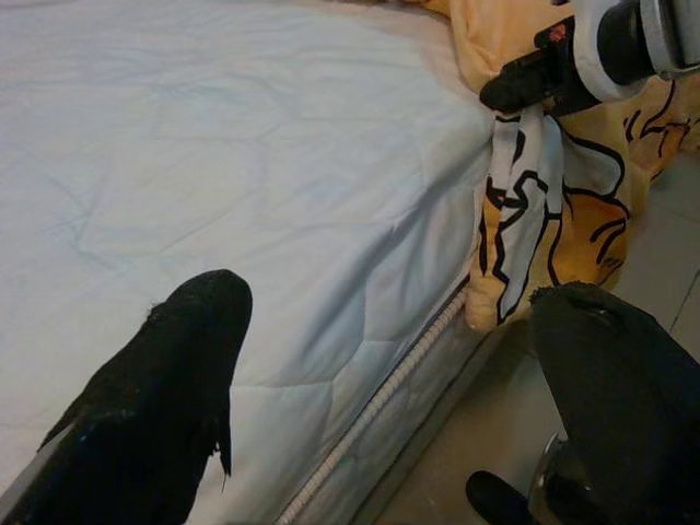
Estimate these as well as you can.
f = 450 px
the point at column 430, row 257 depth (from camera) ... 32 centimeters
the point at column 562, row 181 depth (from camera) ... 39 centimeters
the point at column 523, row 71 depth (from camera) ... 31 centimeters
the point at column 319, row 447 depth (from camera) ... 28 centimeters
